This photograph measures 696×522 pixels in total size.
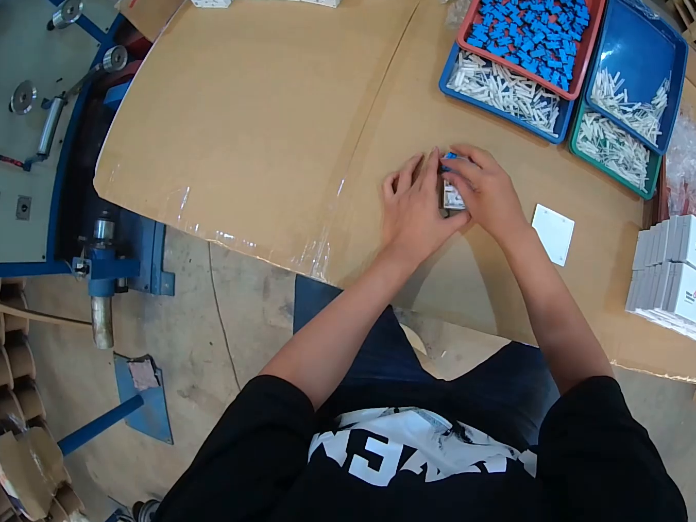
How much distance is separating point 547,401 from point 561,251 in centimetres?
27.3

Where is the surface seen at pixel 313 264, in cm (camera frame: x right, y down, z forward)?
(-5.4, 0.5, 49.6)

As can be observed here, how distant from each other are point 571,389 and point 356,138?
500 mm

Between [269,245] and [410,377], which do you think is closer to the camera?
[410,377]

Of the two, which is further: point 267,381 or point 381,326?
point 381,326

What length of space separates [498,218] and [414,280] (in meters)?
0.16

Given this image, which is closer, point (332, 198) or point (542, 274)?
point (542, 274)

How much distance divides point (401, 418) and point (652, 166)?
68.2 cm

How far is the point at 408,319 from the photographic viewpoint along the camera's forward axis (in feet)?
3.96

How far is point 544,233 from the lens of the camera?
45.5cm

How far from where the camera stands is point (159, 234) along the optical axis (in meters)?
1.23

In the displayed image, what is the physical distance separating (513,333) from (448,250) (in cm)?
18.0

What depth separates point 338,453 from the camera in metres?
0.25

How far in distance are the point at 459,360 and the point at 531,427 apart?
80.6 cm

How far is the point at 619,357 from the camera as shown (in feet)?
1.44

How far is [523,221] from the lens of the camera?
1.289 ft

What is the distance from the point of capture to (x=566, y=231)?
0.45m

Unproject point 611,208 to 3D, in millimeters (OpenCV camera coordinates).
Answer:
(494, -104, 440)

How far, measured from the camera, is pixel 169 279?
49.11 inches

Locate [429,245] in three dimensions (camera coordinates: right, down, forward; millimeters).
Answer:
(114, -22, 432)

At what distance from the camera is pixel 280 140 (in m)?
0.52
